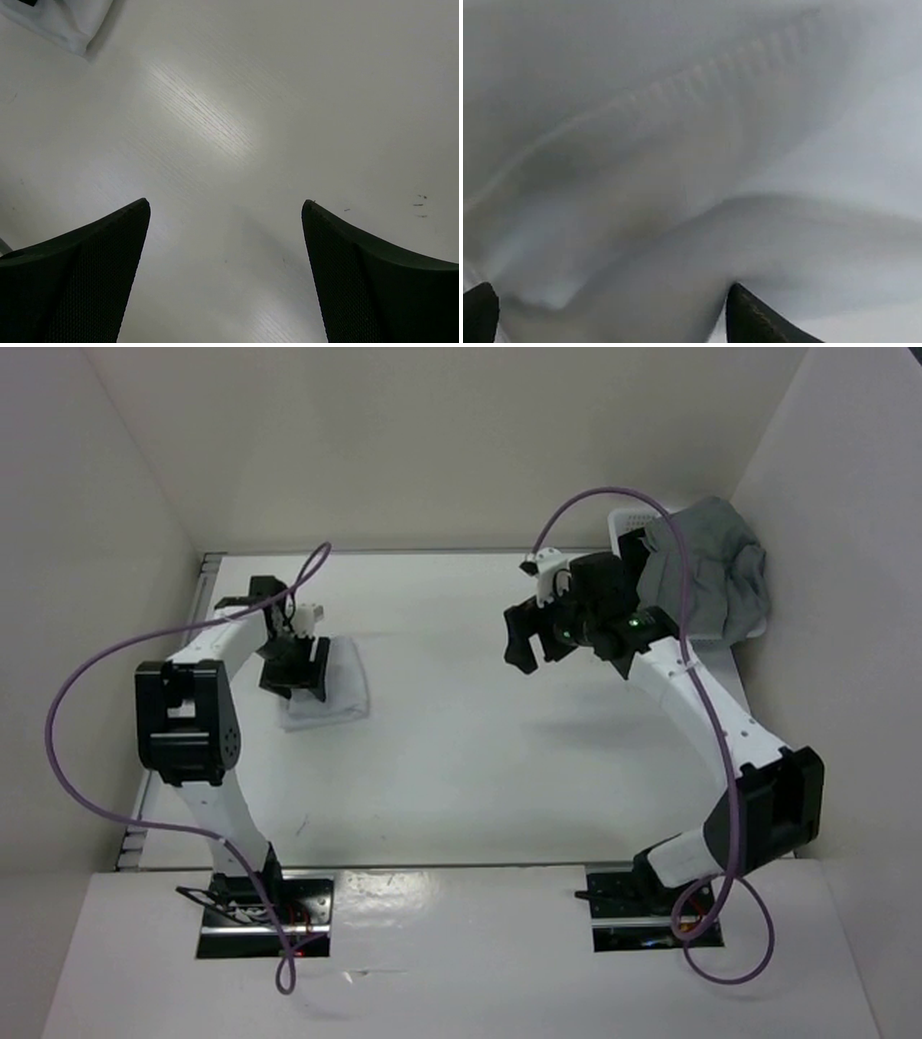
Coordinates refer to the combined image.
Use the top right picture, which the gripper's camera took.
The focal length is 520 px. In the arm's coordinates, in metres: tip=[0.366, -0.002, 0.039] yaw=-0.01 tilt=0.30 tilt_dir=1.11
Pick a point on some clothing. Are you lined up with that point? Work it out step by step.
Clothing: pixel (643, 106)
Going straight down, the gripper lands at: (605, 269)
Offset right in the image ≈ 0.013 m
Offset up in the image ≈ 0.046 m
Image right, in the arm's axes = (cos(yaw), sin(yaw)) = (cos(-0.01), sin(-0.01)) = (1.000, -0.010)
Image up, in the arm's axes = (-sin(yaw), cos(yaw)) = (0.010, 1.000)
Move = offset right × image right + offset up × image up = 0.013 × (1.000, -0.010) + 0.046 × (0.010, 1.000) = (0.013, 0.046) m
New position = tip + move = (0.366, -0.002) + (0.013, 0.046) = (0.379, 0.044) m
Distance to move = √(0.013² + 0.046²) = 0.048 m
Lined up (within 0.02 m)? 0.048 ≥ 0.02, so no
